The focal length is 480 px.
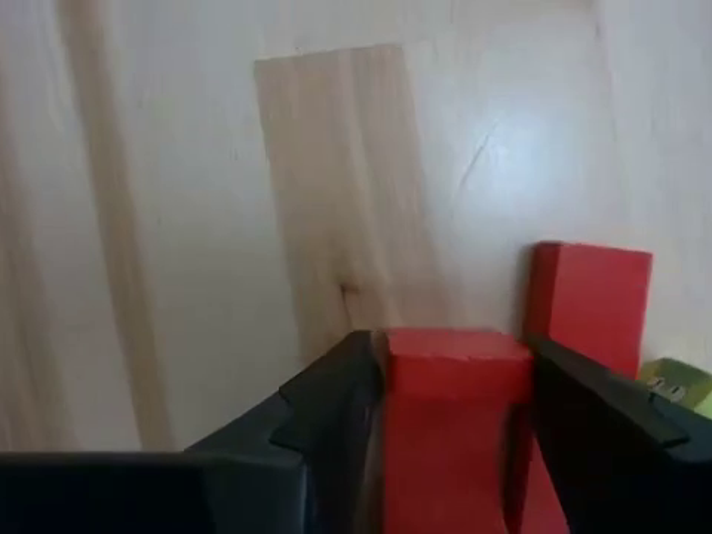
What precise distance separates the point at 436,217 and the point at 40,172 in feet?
0.318

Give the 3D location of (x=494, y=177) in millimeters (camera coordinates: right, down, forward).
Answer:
(36, -23, 119)

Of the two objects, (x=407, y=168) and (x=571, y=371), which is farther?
(x=407, y=168)

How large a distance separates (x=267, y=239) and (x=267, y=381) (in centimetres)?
3.6

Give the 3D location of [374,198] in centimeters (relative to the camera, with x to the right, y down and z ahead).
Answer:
(0.5, -1.7, 12.1)

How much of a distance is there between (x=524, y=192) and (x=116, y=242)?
4.04 inches

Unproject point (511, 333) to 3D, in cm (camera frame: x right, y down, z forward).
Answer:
(4.1, 1.7, 12.1)

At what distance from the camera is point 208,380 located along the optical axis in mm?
125

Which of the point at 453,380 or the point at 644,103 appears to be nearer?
the point at 453,380

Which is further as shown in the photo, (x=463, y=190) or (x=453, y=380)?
(x=463, y=190)

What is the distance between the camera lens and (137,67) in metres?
0.121

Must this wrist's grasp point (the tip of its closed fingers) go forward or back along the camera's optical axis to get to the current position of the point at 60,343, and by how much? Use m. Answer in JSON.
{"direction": "forward", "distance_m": 0.018}

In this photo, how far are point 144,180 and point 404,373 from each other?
3.12 inches

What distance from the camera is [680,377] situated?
108 millimetres

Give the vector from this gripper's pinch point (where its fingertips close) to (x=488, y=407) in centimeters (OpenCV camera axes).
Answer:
(0.8, 1.2, -0.3)

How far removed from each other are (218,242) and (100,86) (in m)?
0.046

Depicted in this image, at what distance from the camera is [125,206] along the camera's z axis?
123 millimetres

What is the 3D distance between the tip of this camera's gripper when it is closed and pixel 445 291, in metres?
0.019

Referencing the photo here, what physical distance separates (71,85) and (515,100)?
10.8 cm

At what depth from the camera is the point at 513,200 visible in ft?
0.392

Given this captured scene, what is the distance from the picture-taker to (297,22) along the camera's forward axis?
0.390 feet

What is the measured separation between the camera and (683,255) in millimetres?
119

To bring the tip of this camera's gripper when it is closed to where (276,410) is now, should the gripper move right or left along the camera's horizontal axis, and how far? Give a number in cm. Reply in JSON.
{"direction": "left", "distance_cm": 3.3}

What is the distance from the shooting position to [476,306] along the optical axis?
0.121 metres

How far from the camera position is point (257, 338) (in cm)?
12.4
